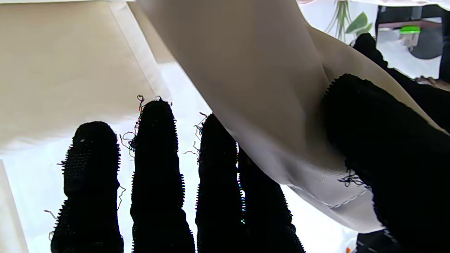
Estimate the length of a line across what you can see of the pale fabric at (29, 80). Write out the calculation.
Actual size ≈ 21.3 cm
Opposite edges: (7, 4), (47, 142)
Size in the image = √((47 - 7)² + (142 - 4)²) = 144 px
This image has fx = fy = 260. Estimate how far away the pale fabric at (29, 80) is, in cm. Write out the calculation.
Depth = focal length × actual size / size in the image = 260 × 21.3 / 144 = 38.5 cm
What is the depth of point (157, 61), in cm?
50.3
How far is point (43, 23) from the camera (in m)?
0.396
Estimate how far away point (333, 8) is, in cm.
91.5
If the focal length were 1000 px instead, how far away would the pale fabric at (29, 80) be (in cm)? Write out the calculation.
Depth = focal length × actual size / size in the image = 1000 × 21.3 / 144 = 147.9 cm
